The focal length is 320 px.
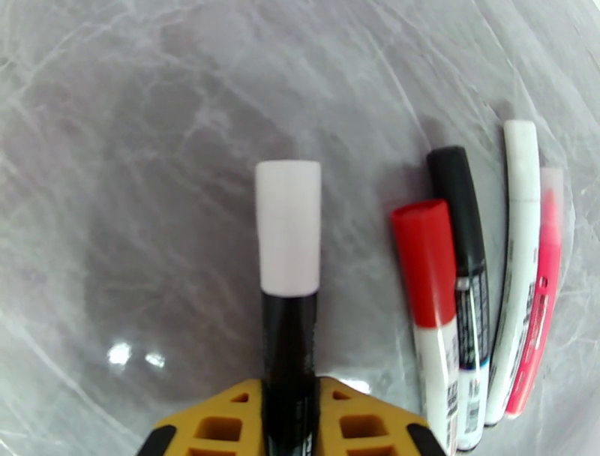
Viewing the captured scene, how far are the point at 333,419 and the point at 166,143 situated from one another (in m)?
0.085

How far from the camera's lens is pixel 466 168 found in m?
0.084

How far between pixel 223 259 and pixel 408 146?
0.220 feet

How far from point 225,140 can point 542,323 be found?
0.507 ft

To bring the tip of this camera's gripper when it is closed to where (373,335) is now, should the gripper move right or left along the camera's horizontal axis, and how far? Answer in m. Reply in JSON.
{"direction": "right", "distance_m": 0.025}

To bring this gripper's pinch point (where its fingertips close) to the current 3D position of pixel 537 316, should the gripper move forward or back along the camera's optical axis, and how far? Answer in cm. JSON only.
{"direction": "forward", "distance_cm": 1.8}

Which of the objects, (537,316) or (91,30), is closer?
(91,30)

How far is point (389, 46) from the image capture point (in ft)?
0.285

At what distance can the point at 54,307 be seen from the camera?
0.078 metres

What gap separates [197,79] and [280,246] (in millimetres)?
53

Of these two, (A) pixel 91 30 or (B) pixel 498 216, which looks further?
(B) pixel 498 216

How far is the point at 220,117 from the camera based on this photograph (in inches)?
3.19

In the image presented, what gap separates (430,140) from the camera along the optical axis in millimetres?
94

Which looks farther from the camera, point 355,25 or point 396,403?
point 396,403

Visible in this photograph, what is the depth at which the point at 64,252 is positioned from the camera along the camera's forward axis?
7.7 cm

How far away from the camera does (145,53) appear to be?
0.240 ft

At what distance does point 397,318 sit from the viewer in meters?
0.101

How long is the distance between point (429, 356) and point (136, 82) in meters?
0.124

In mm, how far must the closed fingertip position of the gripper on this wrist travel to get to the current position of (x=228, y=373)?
24

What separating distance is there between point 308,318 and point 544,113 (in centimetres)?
15.0

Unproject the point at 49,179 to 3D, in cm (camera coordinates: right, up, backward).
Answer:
(-7.5, 1.8, -7.3)

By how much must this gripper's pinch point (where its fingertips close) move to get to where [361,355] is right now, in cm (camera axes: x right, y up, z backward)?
(2.1, 0.7, -1.0)

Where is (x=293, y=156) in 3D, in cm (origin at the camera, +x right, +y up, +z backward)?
(0.0, 2.2, -8.7)

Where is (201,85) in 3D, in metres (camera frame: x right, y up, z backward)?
(-0.026, 0.042, -0.078)

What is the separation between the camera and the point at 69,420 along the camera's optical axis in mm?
83
